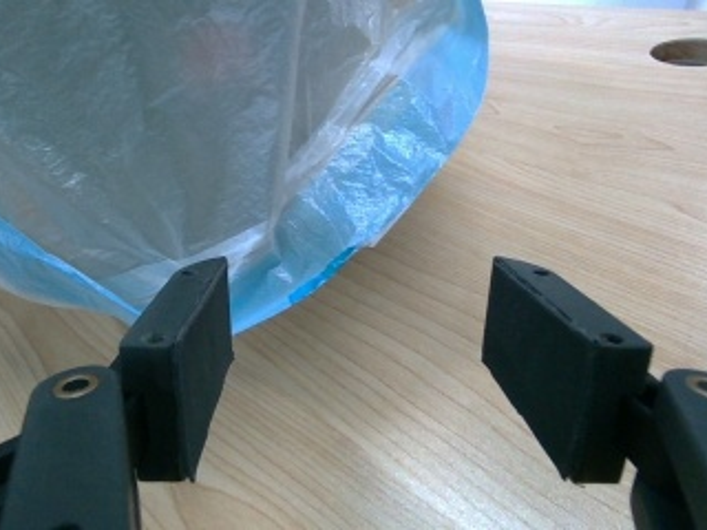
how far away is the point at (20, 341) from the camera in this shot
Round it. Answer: 22 centimeters
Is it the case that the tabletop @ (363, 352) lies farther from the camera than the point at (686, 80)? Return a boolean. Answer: False
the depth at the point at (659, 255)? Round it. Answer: 21 centimeters
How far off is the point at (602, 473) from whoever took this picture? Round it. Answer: 8 centimeters
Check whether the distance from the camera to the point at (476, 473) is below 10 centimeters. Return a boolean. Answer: False
